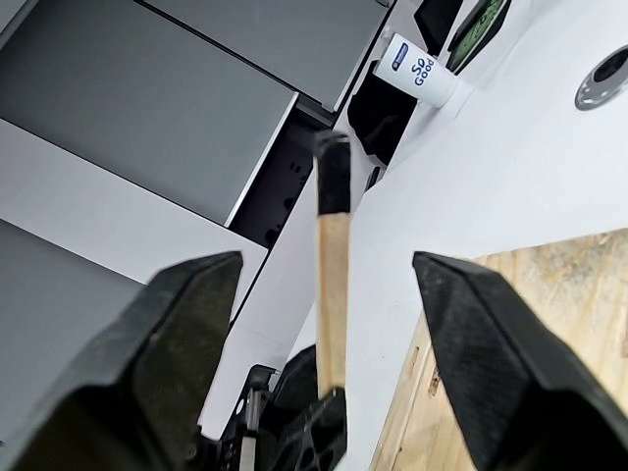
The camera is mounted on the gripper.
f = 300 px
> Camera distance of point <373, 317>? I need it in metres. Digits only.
0.445
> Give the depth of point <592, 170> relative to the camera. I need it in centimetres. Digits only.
21.4
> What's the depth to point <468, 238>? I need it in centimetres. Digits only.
31.6
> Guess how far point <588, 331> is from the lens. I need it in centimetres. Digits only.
14.4
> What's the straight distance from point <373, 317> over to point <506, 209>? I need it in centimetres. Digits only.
23.5
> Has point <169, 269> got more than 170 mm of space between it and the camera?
No.
